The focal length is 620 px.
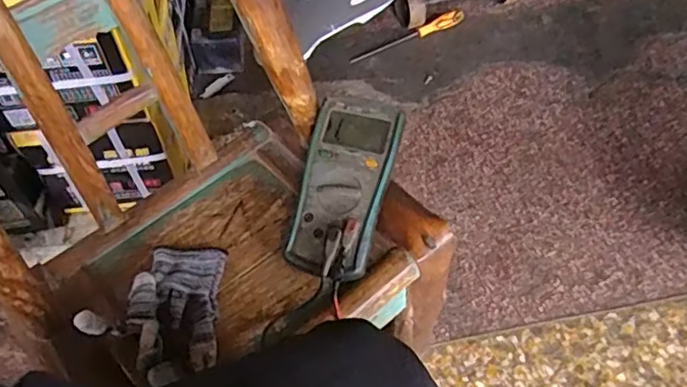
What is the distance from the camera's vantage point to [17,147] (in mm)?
862

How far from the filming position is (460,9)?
1.28 metres

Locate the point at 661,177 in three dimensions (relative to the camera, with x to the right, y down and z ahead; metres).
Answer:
(0.552, -0.028, 1.077)

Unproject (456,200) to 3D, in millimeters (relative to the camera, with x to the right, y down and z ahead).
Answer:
(189, 12, 1038)

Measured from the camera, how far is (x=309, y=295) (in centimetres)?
60.4

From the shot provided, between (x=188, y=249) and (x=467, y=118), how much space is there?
678 mm

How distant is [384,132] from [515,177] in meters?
0.52

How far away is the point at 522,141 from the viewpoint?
111.8cm

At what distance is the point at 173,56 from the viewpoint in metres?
1.06

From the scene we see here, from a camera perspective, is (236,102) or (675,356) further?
(236,102)

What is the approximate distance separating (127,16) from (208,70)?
2.126 ft

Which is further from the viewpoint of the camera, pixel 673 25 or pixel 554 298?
pixel 673 25

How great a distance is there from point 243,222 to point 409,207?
0.17 metres

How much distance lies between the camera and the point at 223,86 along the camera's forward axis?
3.909ft

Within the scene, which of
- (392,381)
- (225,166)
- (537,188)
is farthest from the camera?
(537,188)

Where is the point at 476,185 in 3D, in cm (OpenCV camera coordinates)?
(22.7, -1.4, 105.8)

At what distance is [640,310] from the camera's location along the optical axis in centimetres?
93.1

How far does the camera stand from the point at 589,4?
1.33 meters

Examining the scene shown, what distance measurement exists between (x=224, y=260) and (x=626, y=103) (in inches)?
35.23

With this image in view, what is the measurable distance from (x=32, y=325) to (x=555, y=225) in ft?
2.57

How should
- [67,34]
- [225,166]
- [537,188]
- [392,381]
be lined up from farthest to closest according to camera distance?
[537,188] → [225,166] → [67,34] → [392,381]

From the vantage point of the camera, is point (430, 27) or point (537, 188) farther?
point (430, 27)

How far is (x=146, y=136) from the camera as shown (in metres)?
0.88
